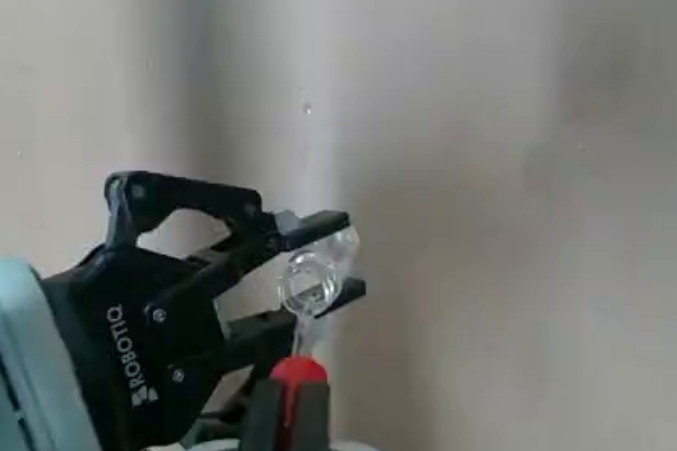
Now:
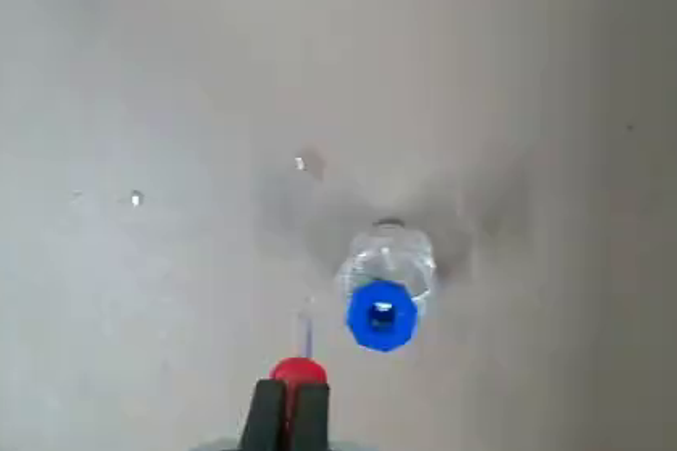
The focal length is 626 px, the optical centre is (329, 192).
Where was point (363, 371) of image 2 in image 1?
out of view
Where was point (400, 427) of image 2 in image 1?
out of view
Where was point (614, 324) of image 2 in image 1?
out of view
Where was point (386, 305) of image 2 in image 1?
out of view
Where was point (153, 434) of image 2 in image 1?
[578, 382]
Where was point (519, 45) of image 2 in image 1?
out of view
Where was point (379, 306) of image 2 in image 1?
out of view
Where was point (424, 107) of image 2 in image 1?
out of view
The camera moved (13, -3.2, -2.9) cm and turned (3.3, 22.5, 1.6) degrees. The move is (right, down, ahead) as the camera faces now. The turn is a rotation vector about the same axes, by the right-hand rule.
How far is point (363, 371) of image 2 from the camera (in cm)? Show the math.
In image 1: out of view, so can't triangulate
Depth by eye ≈ 42.6 cm
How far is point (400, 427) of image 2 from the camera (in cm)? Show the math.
In image 1: out of view, so can't triangulate
Depth by eye ≈ 42.8 cm
